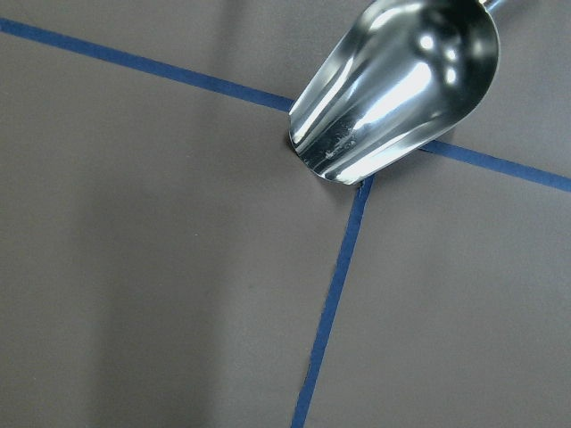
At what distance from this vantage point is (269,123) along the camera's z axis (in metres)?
0.310

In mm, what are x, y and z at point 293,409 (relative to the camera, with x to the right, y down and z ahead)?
(6, 154, 322)

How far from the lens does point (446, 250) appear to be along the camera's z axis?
0.320m

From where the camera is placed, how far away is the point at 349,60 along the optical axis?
0.286 metres

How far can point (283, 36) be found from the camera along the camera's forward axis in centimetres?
30.7

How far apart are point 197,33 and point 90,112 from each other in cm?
9.8

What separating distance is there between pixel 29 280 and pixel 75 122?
0.405 feet

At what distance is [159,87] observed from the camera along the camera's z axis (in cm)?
30.5

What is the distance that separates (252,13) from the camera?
0.305 meters

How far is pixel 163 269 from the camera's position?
0.313m

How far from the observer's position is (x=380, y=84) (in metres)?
0.291

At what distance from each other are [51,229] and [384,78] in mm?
268

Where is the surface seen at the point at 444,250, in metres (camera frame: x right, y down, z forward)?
(0.122, 0.029, 0.320)

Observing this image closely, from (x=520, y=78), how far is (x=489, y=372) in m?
0.230

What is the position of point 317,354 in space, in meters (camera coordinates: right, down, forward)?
(0.024, 0.110, 0.320)

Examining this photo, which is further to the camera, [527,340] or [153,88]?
[527,340]

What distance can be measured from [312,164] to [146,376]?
0.206 meters

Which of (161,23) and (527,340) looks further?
(527,340)

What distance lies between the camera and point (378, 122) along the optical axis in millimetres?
294
